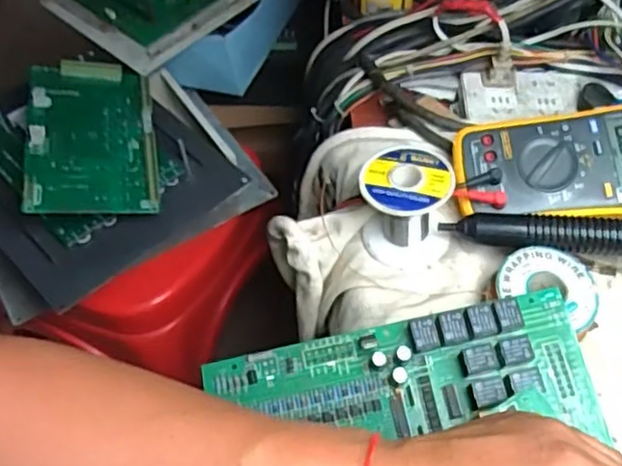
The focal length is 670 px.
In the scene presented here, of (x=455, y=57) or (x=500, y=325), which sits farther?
(x=455, y=57)

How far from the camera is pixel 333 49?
2.210 feet

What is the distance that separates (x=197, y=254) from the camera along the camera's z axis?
75.4 centimetres

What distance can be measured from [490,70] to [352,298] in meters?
0.256

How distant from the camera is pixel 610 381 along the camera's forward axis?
428mm

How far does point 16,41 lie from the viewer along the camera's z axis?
1.543 m

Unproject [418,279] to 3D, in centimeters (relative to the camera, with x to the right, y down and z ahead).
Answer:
(7.8, 3.3, 47.4)

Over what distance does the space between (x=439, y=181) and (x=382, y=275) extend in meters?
0.083

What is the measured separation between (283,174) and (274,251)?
19.47 inches

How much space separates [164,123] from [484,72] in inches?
14.75

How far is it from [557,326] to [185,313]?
45.2cm

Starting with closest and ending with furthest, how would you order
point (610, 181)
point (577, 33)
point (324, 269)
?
point (610, 181) < point (324, 269) < point (577, 33)

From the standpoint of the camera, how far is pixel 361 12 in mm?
680

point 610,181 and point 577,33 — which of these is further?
point 577,33

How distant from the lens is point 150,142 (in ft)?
2.345

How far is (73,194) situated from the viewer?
640 mm

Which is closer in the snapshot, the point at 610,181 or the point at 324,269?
the point at 610,181

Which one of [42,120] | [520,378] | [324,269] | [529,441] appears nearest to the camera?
[529,441]

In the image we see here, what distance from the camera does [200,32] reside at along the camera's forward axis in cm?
80.8

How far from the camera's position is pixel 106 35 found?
813mm

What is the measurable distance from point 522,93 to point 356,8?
0.683 ft

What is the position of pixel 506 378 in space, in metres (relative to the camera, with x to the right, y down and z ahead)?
(0.116, 0.086, 0.389)

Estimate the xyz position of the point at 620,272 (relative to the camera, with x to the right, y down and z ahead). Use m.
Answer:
(0.228, 0.029, 0.471)
